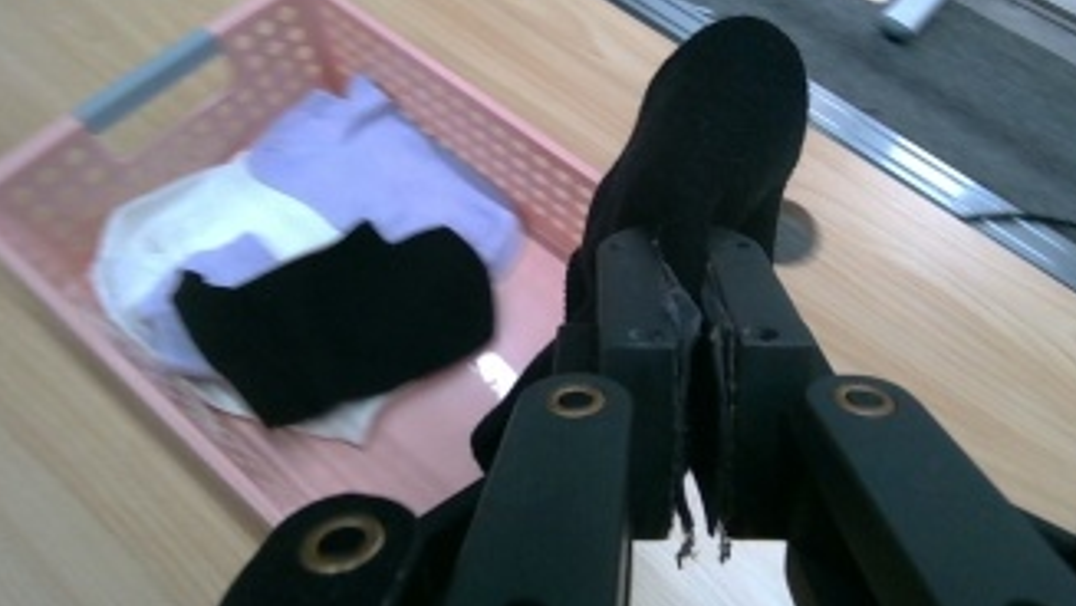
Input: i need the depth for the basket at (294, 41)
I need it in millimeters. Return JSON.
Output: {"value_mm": 434}
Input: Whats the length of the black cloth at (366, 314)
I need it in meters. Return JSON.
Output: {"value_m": 0.146}
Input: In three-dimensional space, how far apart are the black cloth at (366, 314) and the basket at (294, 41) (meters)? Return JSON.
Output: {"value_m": 0.180}
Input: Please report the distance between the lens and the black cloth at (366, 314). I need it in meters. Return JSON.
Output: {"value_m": 0.383}
